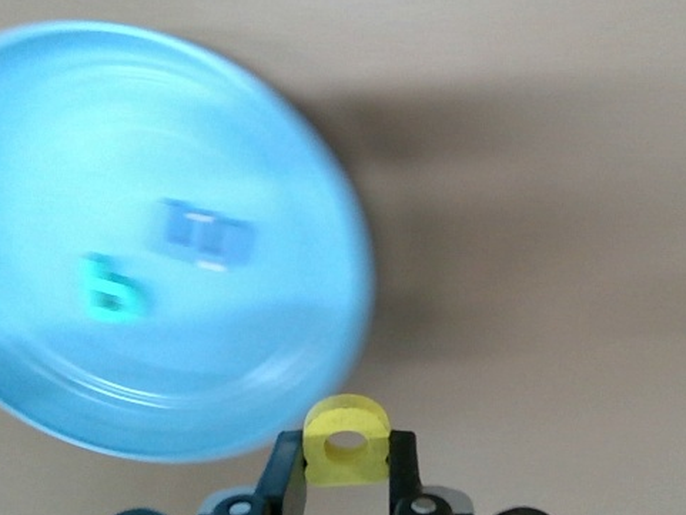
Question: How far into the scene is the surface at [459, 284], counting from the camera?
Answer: 10.1 inches

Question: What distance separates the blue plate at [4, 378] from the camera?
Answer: 10.6 inches

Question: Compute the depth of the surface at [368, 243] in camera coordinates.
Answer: 9.9 inches

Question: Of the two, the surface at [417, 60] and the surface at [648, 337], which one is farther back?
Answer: The surface at [648, 337]

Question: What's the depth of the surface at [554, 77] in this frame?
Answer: 8.6 inches

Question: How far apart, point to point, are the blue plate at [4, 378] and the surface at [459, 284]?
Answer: 8.6 inches

